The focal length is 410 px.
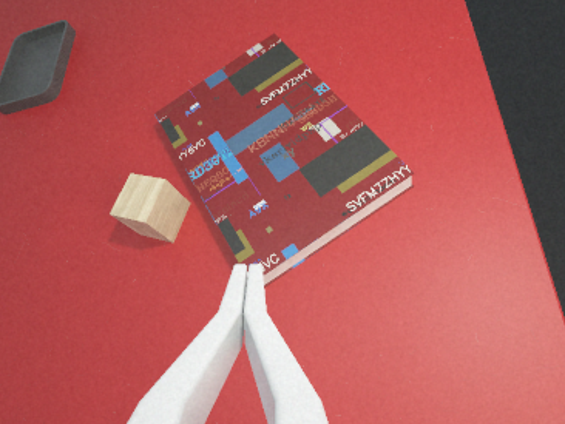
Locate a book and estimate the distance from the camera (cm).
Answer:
(280, 158), 38.9 cm

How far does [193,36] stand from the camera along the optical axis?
0.543m

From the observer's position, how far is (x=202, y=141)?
42.4 centimetres

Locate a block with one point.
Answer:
(150,207)

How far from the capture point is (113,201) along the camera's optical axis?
1.492 ft

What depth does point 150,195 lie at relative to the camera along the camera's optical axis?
0.377 meters

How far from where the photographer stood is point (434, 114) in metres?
0.392

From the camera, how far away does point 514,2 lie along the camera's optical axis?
154.1 cm

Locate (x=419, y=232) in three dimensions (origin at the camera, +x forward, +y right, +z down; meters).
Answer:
(0.347, 0.115, 0.017)

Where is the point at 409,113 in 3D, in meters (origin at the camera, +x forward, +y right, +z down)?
(0.400, 0.124, -0.097)

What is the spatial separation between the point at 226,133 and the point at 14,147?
332mm

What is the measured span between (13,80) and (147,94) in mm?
264

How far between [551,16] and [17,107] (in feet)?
5.603

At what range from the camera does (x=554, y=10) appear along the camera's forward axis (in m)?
1.478

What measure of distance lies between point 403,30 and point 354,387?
1.207ft

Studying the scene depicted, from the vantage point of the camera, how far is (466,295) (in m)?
0.317

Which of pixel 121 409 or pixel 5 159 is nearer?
pixel 121 409

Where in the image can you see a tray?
(34, 68)
